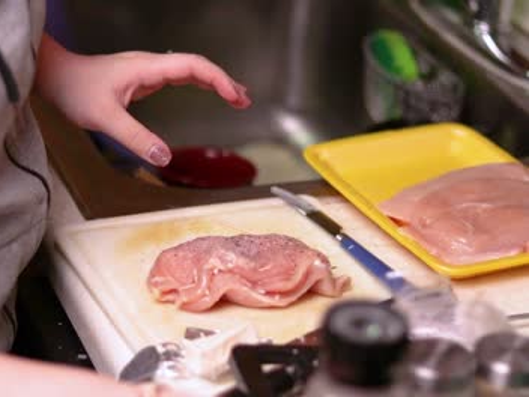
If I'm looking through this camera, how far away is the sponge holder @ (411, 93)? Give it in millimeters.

2008 mm

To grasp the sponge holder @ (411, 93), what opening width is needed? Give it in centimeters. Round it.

11 cm

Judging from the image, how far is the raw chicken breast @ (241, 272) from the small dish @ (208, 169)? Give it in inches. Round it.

20 in

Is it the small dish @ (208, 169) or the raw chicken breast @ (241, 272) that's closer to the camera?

The raw chicken breast

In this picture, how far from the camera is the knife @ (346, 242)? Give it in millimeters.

1653 mm

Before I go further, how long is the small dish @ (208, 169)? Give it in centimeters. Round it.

11 cm

